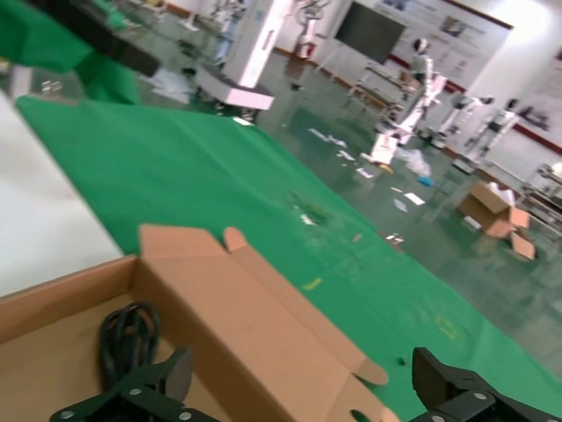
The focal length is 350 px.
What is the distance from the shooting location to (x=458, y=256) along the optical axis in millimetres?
3218

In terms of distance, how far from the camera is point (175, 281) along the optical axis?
0.345m

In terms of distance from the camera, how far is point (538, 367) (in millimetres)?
648

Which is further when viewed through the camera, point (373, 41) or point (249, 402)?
point (373, 41)

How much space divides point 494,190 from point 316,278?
3.885m

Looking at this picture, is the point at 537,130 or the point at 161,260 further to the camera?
the point at 537,130

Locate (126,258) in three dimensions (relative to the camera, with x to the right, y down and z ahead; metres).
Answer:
(-0.156, 0.045, 0.340)

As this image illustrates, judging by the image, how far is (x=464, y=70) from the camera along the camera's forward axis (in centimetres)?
627.4

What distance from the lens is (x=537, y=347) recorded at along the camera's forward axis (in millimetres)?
2595

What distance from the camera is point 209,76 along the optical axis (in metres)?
3.046

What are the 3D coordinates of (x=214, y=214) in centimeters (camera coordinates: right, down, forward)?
(-11.3, 0.3, 57.2)

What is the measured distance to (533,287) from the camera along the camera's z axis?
348.8cm

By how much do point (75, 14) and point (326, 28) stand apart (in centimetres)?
810.0

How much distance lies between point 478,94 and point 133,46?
7328 mm

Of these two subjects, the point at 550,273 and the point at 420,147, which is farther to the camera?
the point at 420,147

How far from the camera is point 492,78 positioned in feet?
20.011

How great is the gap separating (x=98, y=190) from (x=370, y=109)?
688.5 cm

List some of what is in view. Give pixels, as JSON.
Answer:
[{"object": "cord", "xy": [127, 338]}]
